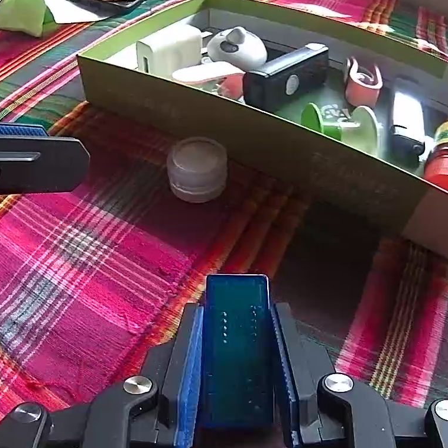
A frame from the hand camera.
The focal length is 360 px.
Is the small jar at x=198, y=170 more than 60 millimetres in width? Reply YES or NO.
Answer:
NO
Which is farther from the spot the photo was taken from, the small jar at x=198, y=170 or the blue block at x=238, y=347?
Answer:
I think the small jar.
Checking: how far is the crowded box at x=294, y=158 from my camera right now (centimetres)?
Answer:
16.0 centimetres from the camera.
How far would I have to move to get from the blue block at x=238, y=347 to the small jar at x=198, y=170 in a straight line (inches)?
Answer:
Close to 3.1 inches.
